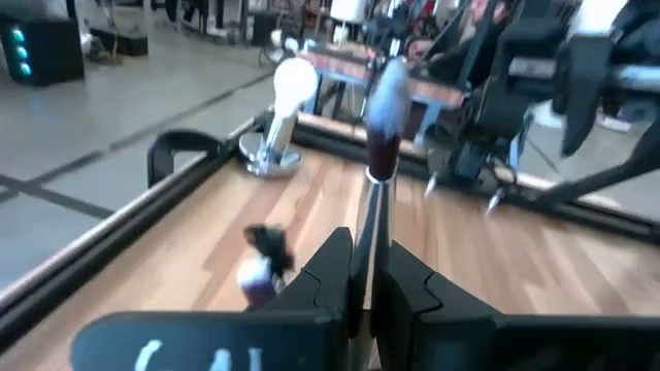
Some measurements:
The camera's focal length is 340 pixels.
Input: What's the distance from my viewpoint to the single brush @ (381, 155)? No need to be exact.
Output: The depth is 6 cm.
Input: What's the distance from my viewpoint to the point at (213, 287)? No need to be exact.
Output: The depth is 29 cm.
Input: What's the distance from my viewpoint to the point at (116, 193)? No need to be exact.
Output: The depth is 169 cm.
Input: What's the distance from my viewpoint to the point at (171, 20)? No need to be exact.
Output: The depth is 482 cm.
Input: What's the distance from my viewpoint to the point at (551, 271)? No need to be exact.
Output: The depth is 42 cm.
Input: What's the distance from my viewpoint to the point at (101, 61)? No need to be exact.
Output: The depth is 338 cm.
